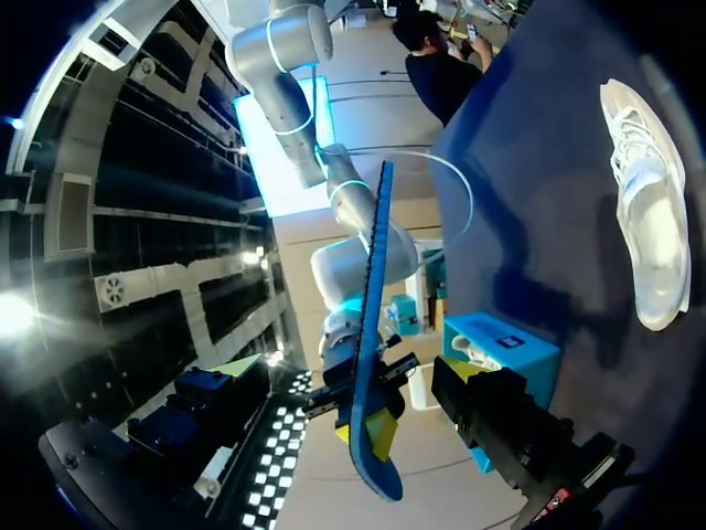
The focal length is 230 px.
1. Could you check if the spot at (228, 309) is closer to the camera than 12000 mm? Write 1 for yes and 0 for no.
1
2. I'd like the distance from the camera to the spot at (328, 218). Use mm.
about 2127 mm
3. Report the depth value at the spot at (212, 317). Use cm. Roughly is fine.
about 462 cm
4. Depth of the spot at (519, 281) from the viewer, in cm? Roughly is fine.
about 45 cm
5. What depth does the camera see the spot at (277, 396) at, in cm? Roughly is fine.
about 593 cm
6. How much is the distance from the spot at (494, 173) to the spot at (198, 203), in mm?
about 5242 mm
